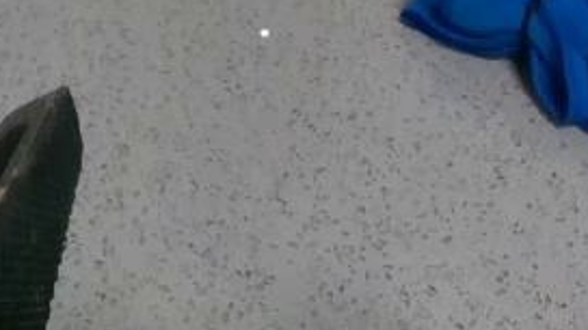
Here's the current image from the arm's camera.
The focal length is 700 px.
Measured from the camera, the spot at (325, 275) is 30 centimeters away.
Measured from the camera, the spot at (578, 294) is 29 centimeters away.
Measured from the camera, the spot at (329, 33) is 41 centimeters away.
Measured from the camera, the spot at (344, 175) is 33 centimeters away.
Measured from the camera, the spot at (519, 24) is 37 centimeters away.
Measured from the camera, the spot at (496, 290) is 29 centimeters away.
